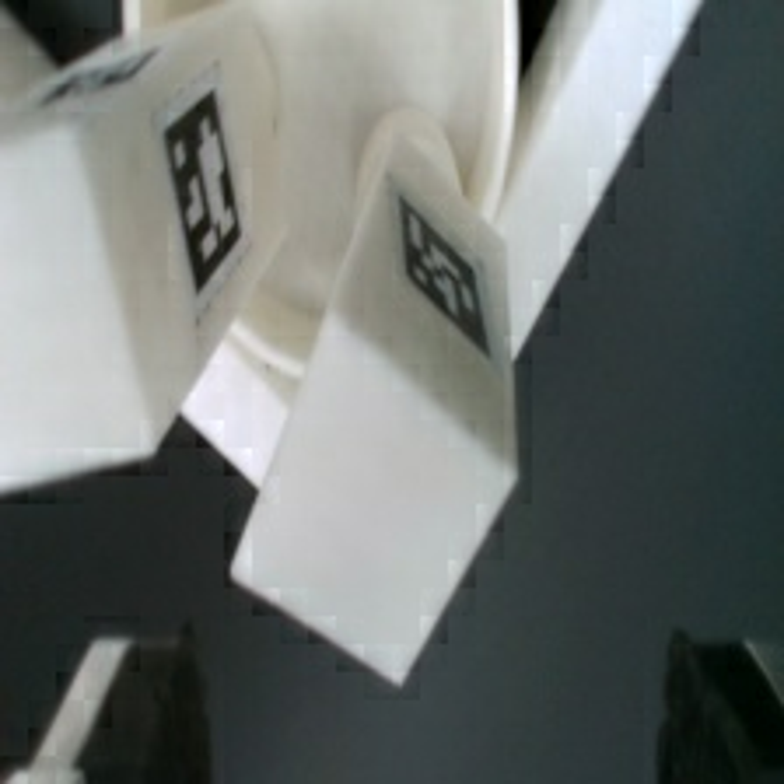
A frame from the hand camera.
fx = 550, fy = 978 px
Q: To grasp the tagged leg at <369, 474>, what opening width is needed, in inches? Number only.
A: 1.4
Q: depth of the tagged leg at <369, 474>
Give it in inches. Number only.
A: 3.5
